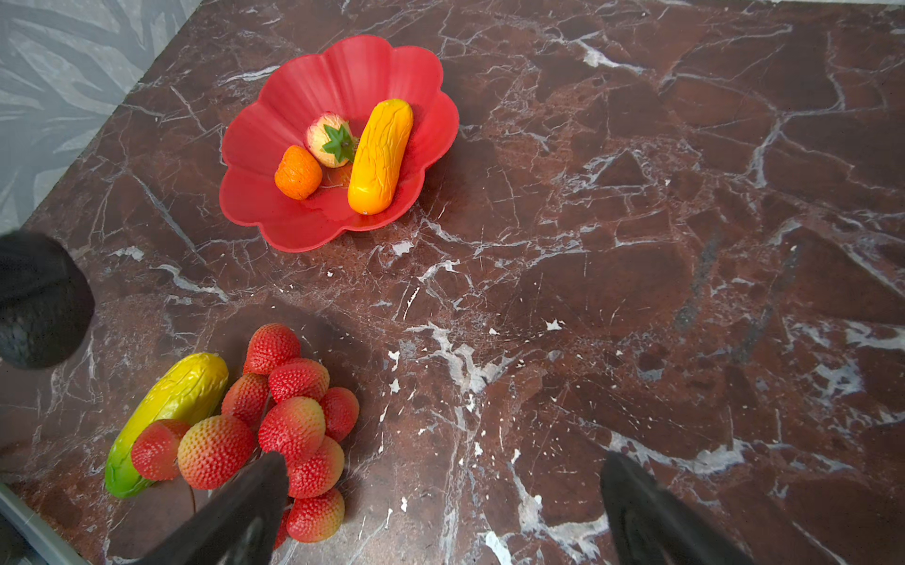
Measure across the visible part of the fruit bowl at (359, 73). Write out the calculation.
True size ≈ 24.5 cm
Opposite edges: (221, 184), (451, 101)
Size in pixels = √((451 − 221)² + (184 − 101)²) = 245 px
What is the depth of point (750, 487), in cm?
21.0
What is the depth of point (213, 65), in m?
0.49
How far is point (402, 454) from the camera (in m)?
0.26
